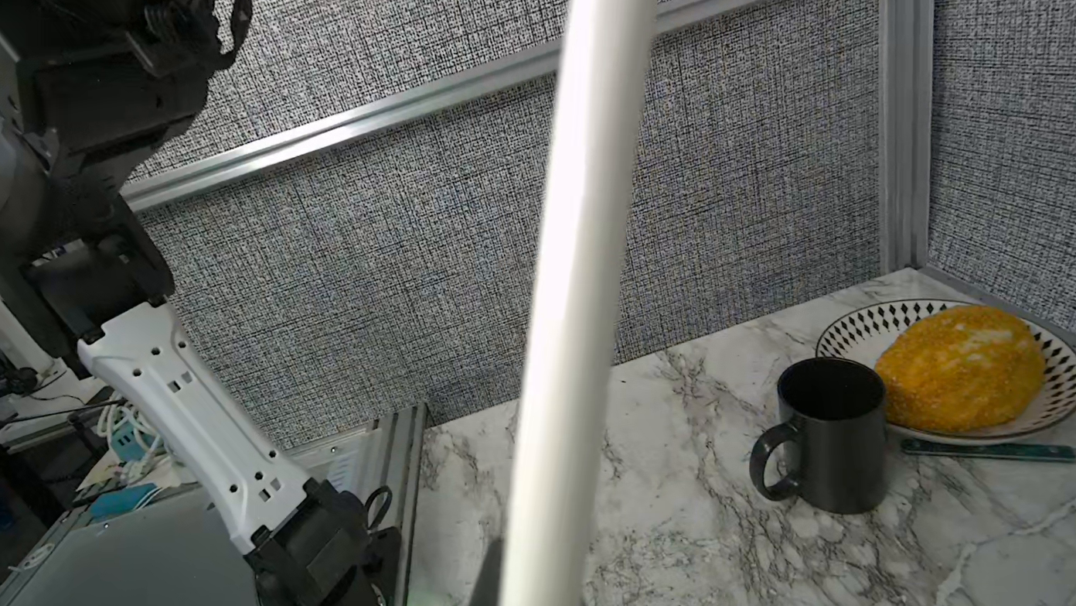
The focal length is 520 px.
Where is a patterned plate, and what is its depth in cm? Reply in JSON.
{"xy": [857, 338], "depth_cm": 59.7}
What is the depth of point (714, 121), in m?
0.68
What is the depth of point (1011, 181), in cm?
60.2
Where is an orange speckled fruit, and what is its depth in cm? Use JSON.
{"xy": [960, 368], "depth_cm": 45.5}
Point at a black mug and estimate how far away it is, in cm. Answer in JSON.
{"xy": [832, 393], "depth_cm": 46.7}
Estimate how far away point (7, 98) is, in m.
0.21
